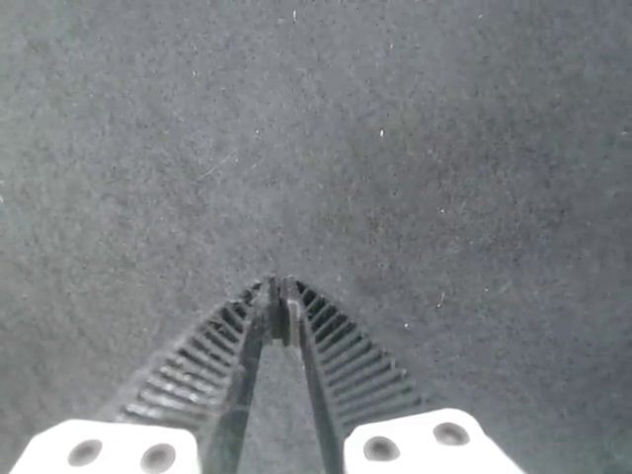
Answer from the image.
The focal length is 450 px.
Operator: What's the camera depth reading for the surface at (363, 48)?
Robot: Approx. 14.3 centimetres.
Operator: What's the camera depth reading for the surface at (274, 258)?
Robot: Approx. 15.2 centimetres.
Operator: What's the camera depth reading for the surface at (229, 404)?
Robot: Approx. 8.5 centimetres.
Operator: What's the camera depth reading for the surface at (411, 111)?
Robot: Approx. 14.1 centimetres.
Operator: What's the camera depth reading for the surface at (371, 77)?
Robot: Approx. 14.3 centimetres.
